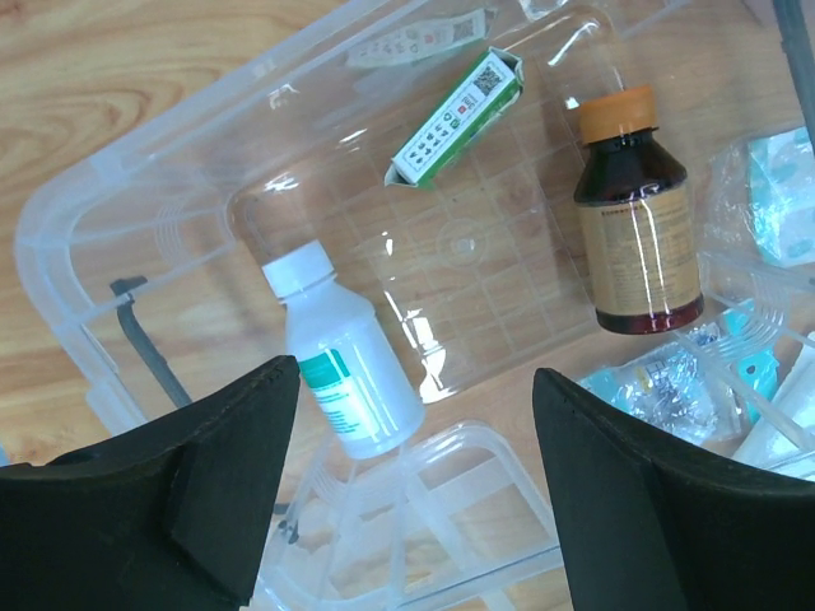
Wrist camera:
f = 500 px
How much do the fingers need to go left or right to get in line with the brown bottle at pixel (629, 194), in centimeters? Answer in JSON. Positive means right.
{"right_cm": 8.4}

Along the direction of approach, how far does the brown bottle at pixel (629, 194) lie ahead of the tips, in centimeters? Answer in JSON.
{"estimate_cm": 8.1}

